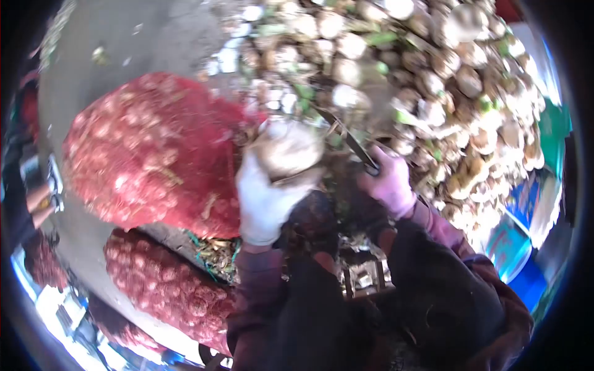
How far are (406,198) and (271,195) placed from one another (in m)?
0.208

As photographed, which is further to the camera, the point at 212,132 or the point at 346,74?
the point at 212,132

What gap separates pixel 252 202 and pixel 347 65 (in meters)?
0.265

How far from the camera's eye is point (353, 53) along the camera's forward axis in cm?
26.1

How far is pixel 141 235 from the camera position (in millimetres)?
512

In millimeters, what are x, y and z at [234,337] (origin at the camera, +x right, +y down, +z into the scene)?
(-87, 250, 213)

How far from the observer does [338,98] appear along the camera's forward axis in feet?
0.941

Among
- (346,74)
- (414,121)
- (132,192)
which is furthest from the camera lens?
(132,192)

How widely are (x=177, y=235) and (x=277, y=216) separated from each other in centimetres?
53.8

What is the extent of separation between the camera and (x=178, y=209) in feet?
1.530

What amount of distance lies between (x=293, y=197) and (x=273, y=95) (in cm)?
24.7

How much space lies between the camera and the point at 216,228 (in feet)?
1.559

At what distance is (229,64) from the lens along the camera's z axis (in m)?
0.346

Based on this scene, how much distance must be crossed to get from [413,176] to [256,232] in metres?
0.359

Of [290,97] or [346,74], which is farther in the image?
[290,97]

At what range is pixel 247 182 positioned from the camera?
201 millimetres

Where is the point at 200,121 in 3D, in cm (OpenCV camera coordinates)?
(-21.1, -13.8, 40.0)

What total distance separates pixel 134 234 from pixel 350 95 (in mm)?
777

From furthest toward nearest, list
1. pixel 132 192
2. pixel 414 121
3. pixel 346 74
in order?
pixel 132 192 → pixel 346 74 → pixel 414 121

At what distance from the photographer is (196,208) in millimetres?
459

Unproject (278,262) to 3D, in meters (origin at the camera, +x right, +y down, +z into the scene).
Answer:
(-0.014, 0.114, 0.244)

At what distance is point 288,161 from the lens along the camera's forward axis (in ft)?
0.599

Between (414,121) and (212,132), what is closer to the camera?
(414,121)
